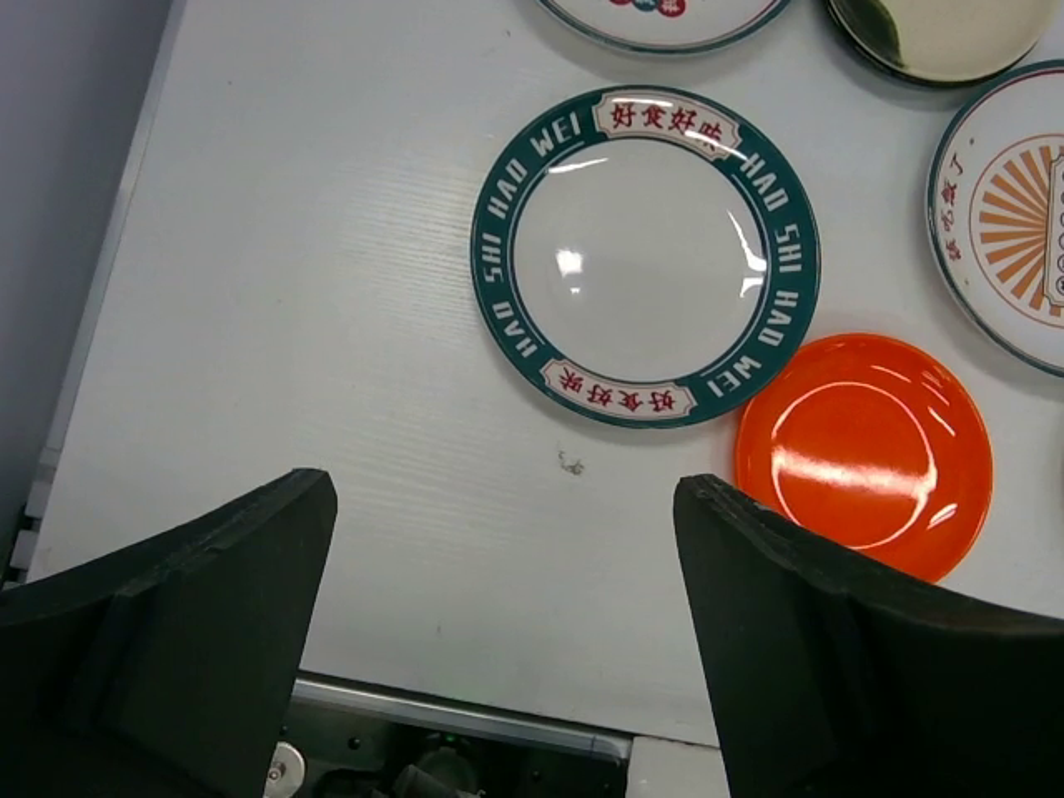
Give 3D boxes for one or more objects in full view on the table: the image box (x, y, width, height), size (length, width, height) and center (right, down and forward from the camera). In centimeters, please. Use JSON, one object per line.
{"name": "green rimmed white plate", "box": [470, 86, 350, 341], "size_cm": [19.4, 19.2, 1.7], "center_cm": [6.5, -8.2, 37.9]}

